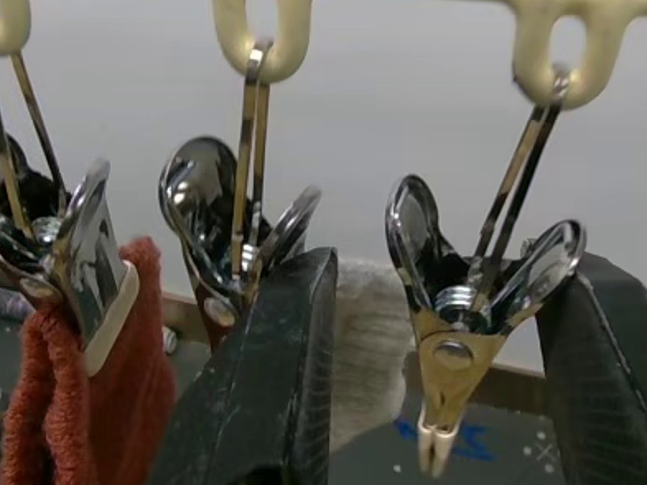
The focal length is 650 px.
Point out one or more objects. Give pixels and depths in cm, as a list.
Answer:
- hanging metal clip (466, 298): 9.0 cm

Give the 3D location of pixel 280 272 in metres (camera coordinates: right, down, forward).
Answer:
(-0.006, 0.004, 0.088)

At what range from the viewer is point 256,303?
0.081 m

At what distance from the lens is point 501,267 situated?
91 millimetres

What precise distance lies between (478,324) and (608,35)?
0.045m

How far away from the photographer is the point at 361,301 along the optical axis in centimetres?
12.0

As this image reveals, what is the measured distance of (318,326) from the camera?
0.264ft

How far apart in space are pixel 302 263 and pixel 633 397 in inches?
1.76

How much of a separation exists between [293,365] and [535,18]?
5.6 cm

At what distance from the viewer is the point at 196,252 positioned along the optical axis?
104 mm

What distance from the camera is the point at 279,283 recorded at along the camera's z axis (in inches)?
3.33

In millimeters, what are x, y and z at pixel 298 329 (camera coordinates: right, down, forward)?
(-3, 10, 76)

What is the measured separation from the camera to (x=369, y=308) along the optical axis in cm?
12.1

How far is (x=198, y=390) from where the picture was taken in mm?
69
